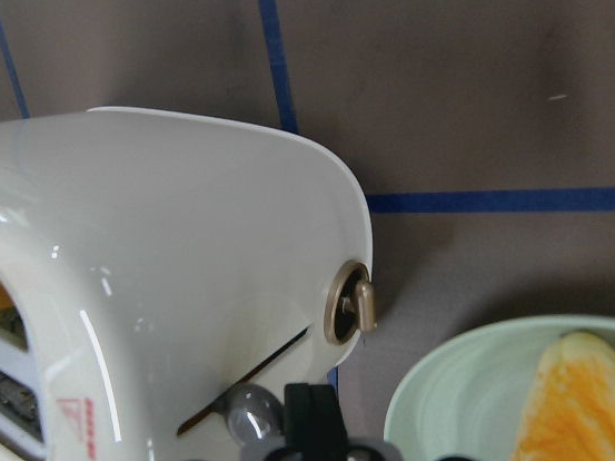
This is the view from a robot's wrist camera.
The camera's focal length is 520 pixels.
Prompt: Is the toaster located at [181, 257] left or right of the gripper, and by how much? A rough figure will do.
Response: 40 millimeters left, roughly.

Prompt: Quick one: in the hand's frame, is the toaster located at [181, 257] up or down from the tool line, and how far? A rough figure will do.
Response: Around 48 millimeters up, I think.

Prompt: I need the approach-axis distance from the fingertips to the toaster located at [181, 257]. A rough figure will do.
Response: 6 millimeters ahead.

